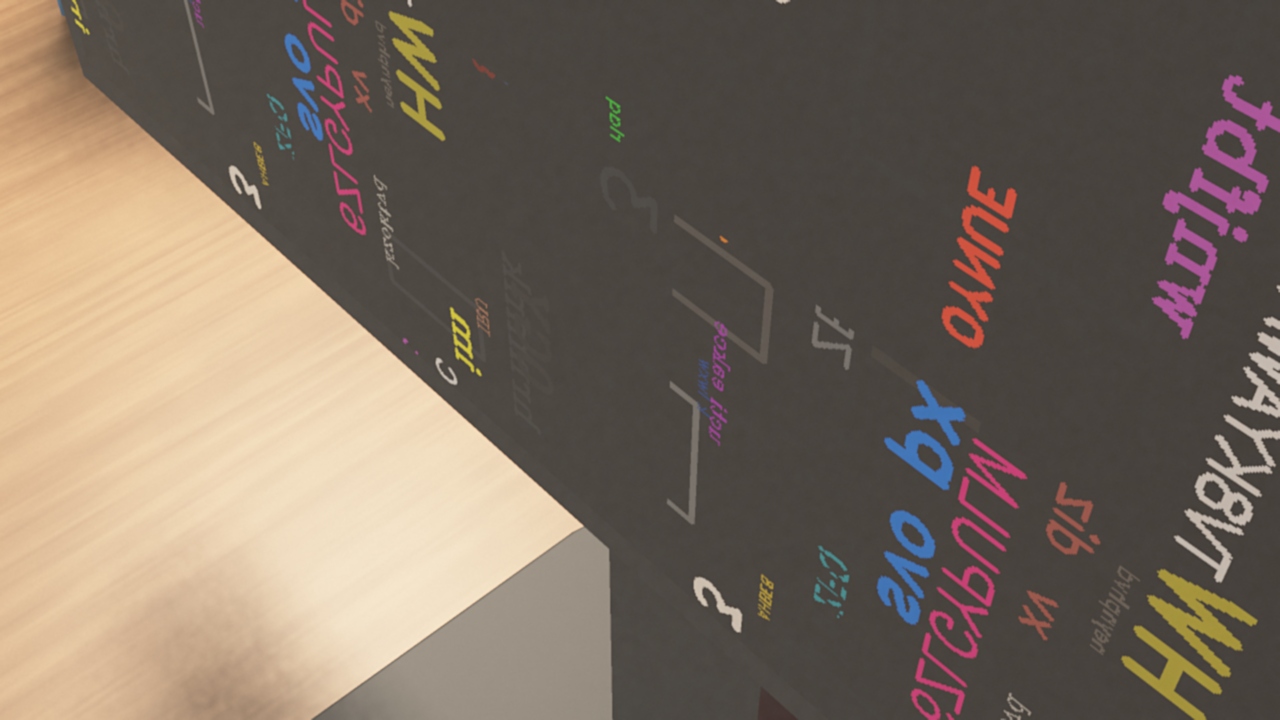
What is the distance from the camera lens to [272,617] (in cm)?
55.4

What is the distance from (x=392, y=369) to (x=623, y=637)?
0.230 metres

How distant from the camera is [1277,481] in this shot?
8.28 inches

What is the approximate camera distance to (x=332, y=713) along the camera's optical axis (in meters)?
0.517

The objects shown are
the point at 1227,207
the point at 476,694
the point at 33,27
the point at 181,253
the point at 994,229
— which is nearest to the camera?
the point at 1227,207

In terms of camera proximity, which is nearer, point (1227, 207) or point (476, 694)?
point (1227, 207)

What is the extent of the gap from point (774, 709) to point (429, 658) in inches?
6.54

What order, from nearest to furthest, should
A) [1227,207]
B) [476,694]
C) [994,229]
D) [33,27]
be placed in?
[1227,207], [994,229], [476,694], [33,27]

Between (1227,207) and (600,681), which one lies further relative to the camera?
(600,681)

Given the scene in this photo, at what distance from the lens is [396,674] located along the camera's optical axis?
0.527 m

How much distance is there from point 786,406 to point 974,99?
0.090 m

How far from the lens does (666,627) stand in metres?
0.411

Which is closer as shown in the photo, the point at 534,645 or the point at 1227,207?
the point at 1227,207

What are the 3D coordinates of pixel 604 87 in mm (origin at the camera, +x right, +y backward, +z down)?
(-6, -285, -49)

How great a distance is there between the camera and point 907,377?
0.854 feet

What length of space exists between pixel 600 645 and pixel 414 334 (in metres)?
0.166

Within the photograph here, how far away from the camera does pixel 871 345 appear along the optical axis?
263mm

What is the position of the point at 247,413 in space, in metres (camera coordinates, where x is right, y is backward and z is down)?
(-0.152, -0.618, 0.021)

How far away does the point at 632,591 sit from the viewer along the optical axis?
416mm

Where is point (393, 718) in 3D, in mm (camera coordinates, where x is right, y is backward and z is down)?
(-79, -516, 116)

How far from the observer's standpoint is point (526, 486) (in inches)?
23.38

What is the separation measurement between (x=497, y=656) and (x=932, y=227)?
33.1 cm
